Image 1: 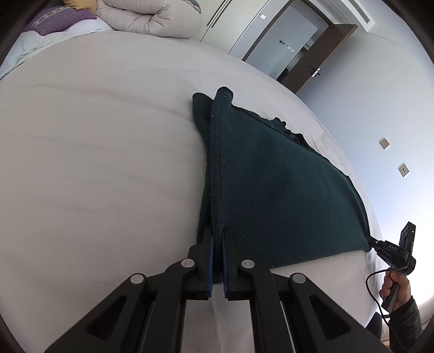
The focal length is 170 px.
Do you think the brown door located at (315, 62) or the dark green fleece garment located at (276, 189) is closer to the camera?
dark green fleece garment

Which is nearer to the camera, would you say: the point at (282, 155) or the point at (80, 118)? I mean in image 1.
point at (80, 118)

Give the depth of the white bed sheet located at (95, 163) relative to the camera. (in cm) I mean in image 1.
11.6

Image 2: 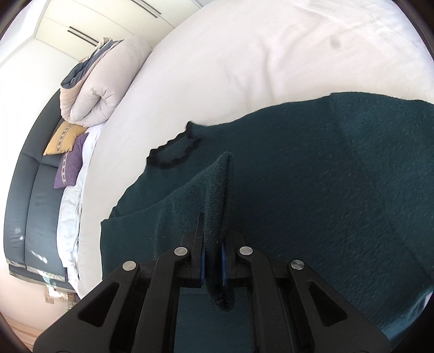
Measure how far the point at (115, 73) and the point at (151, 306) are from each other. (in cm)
117.2

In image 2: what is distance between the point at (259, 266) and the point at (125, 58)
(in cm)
127.1

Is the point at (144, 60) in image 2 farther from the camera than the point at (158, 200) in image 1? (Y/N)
Y

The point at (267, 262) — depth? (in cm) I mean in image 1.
14.3

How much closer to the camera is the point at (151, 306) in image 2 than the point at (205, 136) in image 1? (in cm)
15.9

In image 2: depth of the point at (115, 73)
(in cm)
75.3

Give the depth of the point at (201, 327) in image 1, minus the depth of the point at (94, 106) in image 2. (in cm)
-79.3

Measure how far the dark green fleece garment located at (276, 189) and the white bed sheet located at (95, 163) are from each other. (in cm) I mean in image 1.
19.5

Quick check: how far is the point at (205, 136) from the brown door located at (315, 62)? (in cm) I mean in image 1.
246.8

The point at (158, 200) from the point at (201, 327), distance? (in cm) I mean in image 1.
10.2

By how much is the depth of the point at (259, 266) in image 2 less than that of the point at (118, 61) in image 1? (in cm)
16.9

